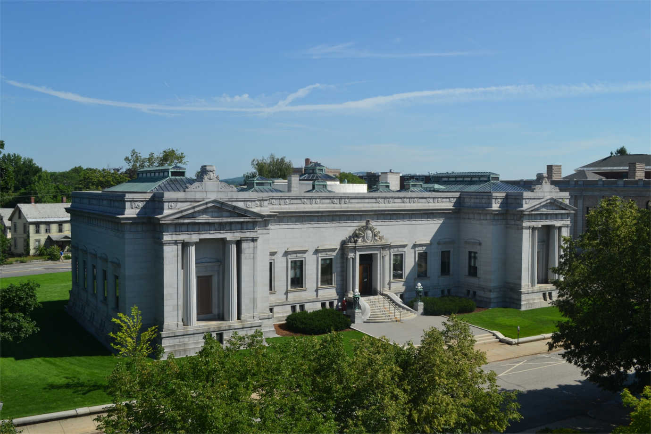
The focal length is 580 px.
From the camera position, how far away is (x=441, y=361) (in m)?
22.1

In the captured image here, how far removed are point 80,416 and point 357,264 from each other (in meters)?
26.9

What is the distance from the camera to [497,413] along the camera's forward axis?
23.2 metres

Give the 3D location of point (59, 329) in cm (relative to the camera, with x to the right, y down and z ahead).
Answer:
(-2083, 884, 4506)

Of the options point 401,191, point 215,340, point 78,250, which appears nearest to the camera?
point 215,340

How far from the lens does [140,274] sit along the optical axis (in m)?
39.6

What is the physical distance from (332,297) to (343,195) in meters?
9.07

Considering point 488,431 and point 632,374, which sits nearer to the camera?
point 488,431

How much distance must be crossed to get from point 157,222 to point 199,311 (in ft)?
23.6

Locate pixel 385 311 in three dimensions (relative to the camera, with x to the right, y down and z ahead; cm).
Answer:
(521, 826, 5031)

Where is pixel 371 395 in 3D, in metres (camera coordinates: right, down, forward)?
(1.66, 6.52, 21.05)

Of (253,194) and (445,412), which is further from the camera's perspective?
(253,194)

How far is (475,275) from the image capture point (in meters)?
55.8

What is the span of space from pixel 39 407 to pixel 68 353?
8992 millimetres

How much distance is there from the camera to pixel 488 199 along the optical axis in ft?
178

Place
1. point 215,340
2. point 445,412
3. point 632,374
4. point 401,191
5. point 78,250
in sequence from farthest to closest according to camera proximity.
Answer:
point 401,191
point 78,250
point 632,374
point 215,340
point 445,412

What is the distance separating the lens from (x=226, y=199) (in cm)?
4059

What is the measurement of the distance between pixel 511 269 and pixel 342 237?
1658 centimetres

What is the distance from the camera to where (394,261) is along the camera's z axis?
54.1 m

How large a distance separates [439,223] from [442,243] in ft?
6.45

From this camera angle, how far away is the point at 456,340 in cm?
2522

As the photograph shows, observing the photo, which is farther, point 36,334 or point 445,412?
point 36,334

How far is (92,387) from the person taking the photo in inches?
1315
